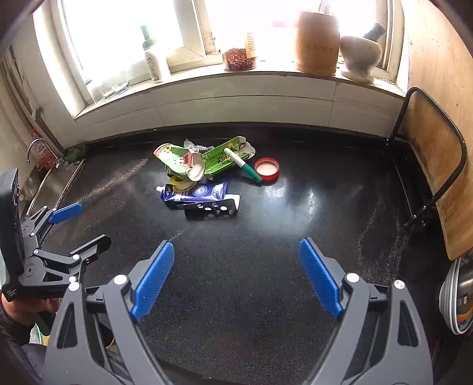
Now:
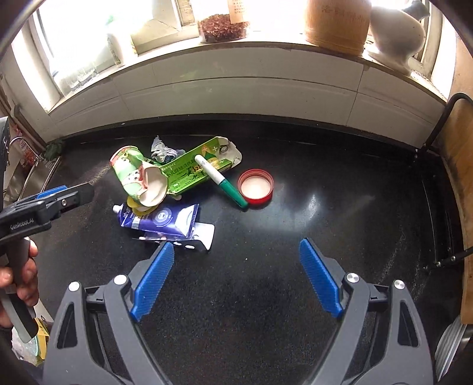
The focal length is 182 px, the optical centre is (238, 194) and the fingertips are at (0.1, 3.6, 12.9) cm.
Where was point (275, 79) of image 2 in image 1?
[275, 96]
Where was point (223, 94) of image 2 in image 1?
[238, 107]
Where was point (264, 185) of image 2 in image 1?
[273, 168]
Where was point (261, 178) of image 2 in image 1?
[270, 164]
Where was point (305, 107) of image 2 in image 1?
[298, 115]
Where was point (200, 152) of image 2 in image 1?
[227, 146]
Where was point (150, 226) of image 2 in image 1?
[190, 198]
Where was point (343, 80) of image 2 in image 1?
[323, 94]
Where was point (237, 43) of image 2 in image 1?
[250, 72]
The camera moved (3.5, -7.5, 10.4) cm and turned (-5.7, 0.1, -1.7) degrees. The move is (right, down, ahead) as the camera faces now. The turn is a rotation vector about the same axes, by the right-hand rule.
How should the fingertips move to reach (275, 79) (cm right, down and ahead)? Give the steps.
In image 1: (275, 96)
Lens distortion: too large to triangulate
Depth ≈ 22.7 cm
Right of the camera ≈ 5.5 cm
Down from the camera ≈ -17.0 cm
Offset = (right, down, depth) − fingertips = (5.5, -17.0, 22.7) − (0.1, 3.6, 12.9) = (5.4, -20.6, 9.8) cm
Would closing now pinch that exact spot? no
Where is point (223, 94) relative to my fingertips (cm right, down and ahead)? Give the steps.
In image 1: (238, 107)
Lens distortion: too large to triangulate
Depth ≈ 26.9 cm
Right of the camera ≈ -2.5 cm
Down from the camera ≈ -16.6 cm
Offset = (right, down, depth) − fingertips = (-2.5, -16.6, 26.9) − (0.1, 3.6, 12.9) = (-2.6, -20.2, 14.0) cm
Would closing now pinch that exact spot? no
